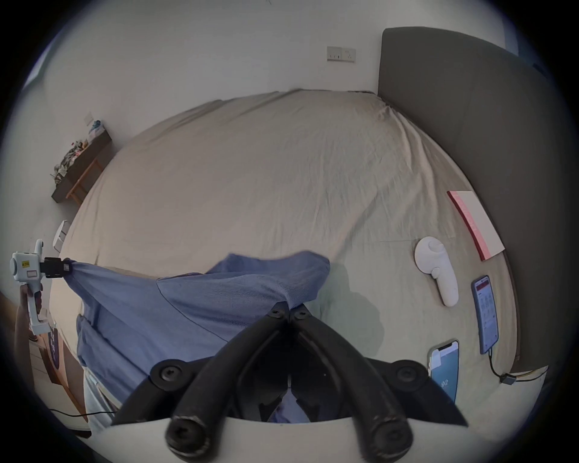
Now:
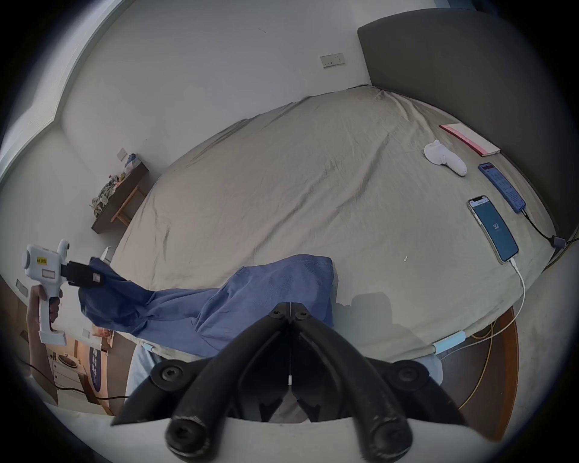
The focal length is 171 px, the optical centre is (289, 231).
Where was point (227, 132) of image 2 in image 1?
[194, 113]
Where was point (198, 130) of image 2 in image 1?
[166, 104]
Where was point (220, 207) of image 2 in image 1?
[140, 253]
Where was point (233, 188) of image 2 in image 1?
[157, 225]
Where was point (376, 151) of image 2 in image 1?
[348, 229]
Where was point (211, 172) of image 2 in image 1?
[151, 177]
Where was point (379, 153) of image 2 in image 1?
[351, 236]
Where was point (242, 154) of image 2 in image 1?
[186, 162]
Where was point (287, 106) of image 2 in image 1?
[269, 96]
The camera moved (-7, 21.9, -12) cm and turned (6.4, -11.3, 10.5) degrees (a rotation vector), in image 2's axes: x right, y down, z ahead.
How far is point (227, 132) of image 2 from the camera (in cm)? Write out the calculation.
Same point in image 1: (194, 113)
Lens distortion: too large to triangulate
Depth ≈ 110.3 cm
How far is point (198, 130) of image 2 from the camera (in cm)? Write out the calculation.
Same point in image 1: (166, 104)
Lens distortion: too large to triangulate
Depth ≈ 120.0 cm
